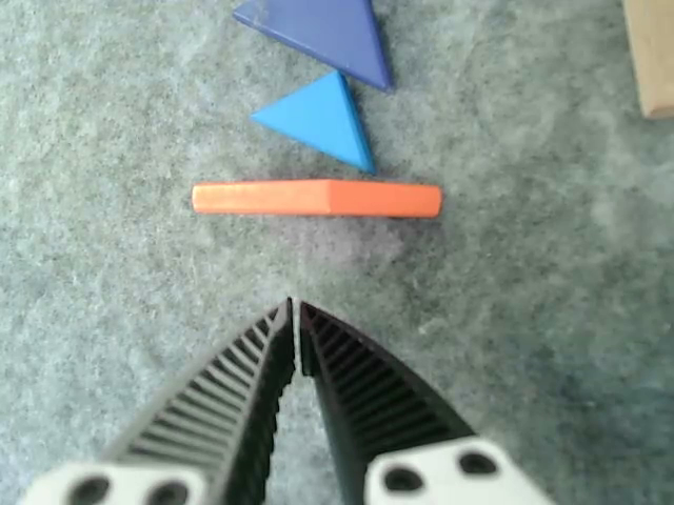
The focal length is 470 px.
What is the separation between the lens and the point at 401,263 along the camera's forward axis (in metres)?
0.16

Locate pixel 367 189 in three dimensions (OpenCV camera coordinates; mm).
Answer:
(9, -20, 141)

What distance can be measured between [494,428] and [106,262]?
16.9 centimetres

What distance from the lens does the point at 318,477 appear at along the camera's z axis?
0.563 feet

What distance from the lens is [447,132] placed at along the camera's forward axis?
0.16 m

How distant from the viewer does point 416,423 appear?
88 mm

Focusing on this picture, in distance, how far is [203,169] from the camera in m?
0.19

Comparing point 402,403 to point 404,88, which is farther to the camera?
point 404,88

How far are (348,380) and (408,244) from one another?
0.07 meters

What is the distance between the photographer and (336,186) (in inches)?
5.37

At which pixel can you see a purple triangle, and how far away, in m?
[317, 26], 0.167 m

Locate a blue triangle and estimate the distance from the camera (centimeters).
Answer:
(317, 118), 16.6 centimeters

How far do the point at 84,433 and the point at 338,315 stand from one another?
132mm

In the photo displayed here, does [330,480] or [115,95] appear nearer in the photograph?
[330,480]

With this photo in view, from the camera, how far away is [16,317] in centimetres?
22.7

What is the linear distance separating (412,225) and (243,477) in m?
0.10

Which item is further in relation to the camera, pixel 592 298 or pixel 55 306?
pixel 55 306

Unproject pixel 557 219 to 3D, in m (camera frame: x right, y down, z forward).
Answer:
(0.068, -0.012, 0.146)

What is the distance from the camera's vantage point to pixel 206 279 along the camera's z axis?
0.19 metres
